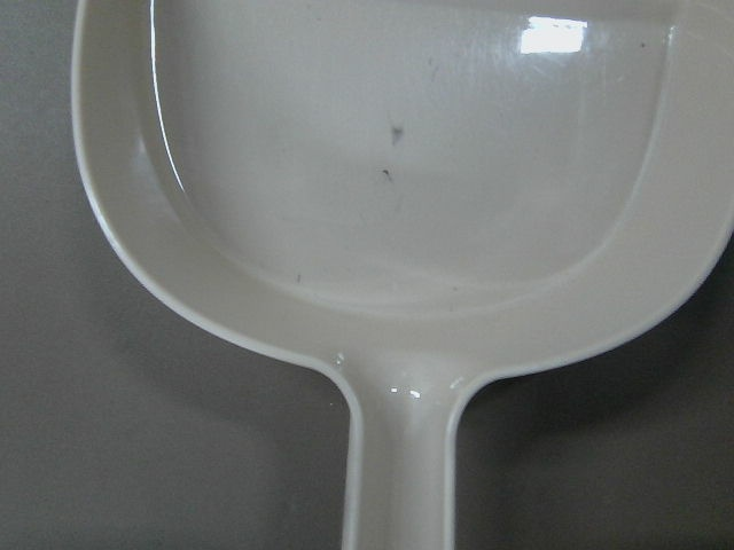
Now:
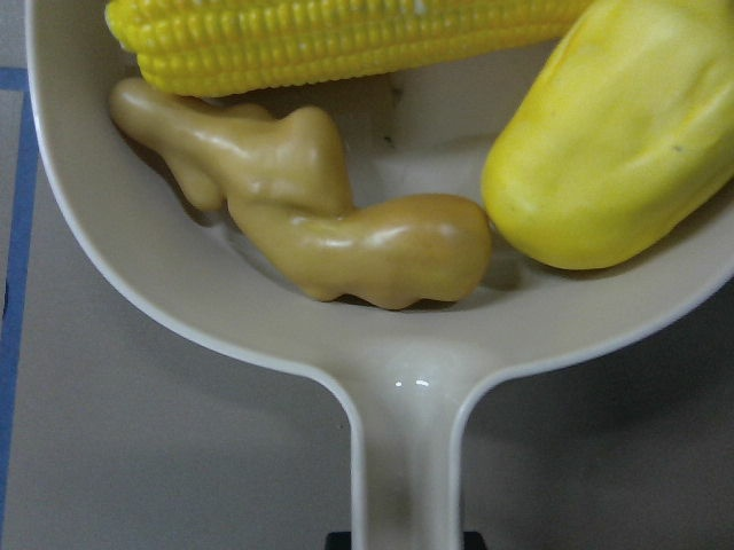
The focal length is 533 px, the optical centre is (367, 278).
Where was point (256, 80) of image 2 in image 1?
out of view
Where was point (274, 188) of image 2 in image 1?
out of view
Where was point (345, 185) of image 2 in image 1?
out of view
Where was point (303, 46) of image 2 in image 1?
out of view
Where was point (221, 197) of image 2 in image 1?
out of view
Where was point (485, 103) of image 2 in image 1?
out of view
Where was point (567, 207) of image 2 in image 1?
out of view
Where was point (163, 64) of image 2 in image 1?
out of view
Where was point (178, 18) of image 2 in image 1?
out of view
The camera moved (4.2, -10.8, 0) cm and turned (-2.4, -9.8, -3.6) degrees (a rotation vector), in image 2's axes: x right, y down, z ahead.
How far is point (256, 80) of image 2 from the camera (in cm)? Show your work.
In image 1: out of view, so can't triangulate
Depth ≈ 16.3 cm
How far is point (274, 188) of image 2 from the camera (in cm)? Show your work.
In image 1: out of view, so can't triangulate
Depth ≈ 16.8 cm
